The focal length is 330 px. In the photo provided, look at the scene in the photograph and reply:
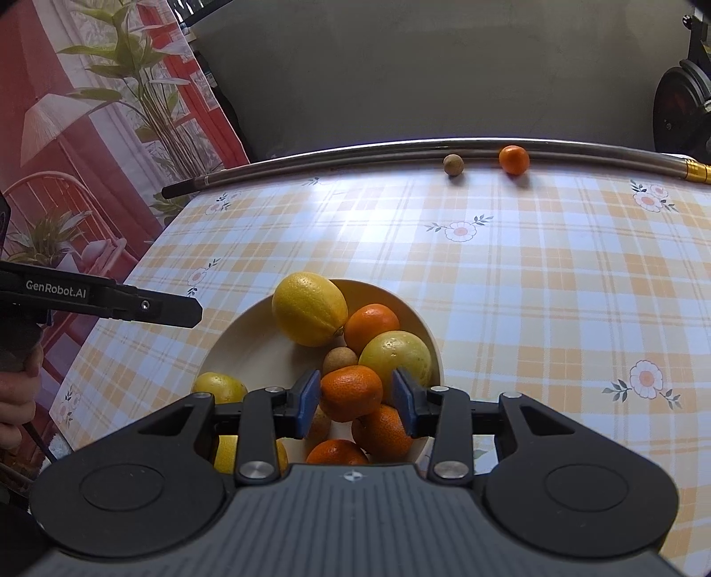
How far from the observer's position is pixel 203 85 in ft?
2.672

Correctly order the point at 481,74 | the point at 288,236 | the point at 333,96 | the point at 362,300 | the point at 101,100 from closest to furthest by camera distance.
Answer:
the point at 362,300
the point at 288,236
the point at 101,100
the point at 481,74
the point at 333,96

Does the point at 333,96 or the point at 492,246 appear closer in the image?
the point at 492,246

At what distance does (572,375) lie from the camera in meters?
0.189

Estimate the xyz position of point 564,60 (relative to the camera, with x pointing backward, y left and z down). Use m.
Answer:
(-0.836, -0.807, -0.893)

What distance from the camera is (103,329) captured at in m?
0.402

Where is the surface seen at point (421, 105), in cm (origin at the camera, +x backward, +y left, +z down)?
(-124.9, -29.1, -80.9)

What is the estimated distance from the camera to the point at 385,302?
9.94 inches

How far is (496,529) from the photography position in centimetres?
4.0

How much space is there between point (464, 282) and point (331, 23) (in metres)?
1.366

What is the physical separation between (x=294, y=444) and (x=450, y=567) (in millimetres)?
202

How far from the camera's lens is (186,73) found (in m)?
0.753

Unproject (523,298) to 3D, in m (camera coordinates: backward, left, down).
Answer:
(-0.242, -0.136, 0.004)

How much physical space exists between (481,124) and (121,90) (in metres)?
1.340

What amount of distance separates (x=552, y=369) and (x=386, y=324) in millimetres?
123

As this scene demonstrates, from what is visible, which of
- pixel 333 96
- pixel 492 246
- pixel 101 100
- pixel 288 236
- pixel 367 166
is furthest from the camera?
pixel 333 96

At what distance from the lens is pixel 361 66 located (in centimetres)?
117.9

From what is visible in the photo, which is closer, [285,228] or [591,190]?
[591,190]

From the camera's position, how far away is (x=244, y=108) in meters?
1.489

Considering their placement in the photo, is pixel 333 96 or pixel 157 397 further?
pixel 333 96

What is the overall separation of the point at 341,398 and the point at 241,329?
0.179 meters

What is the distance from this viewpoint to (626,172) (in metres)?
0.293

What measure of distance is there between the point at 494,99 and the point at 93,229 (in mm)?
1476
